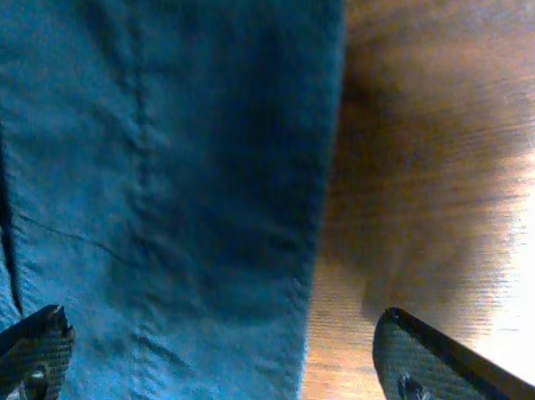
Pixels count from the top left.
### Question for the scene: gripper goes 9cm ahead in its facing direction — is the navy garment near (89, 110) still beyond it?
No.

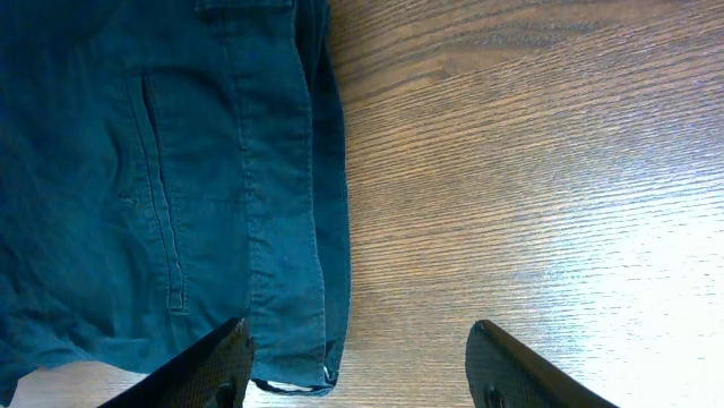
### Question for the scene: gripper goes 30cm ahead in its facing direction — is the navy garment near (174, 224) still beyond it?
No.

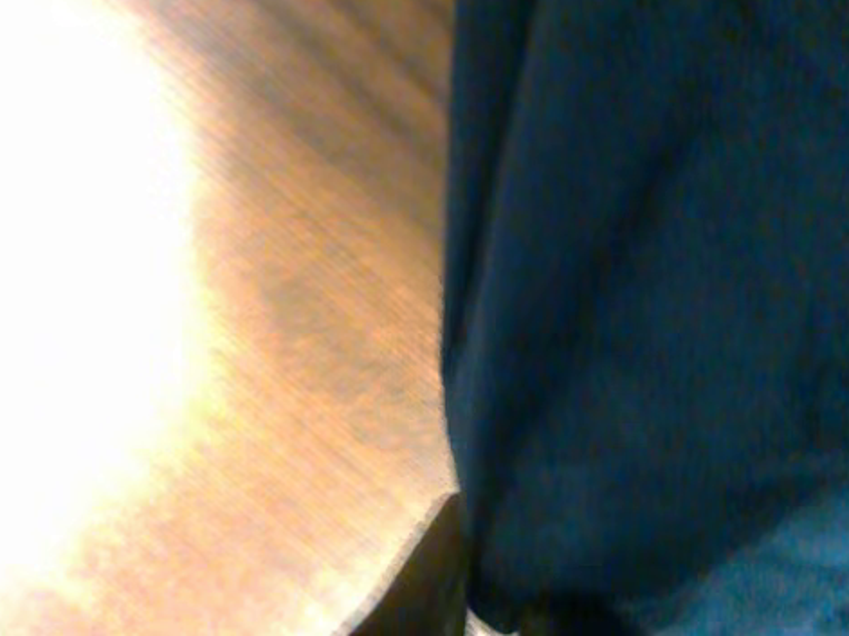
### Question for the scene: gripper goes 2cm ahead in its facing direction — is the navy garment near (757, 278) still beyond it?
Yes.

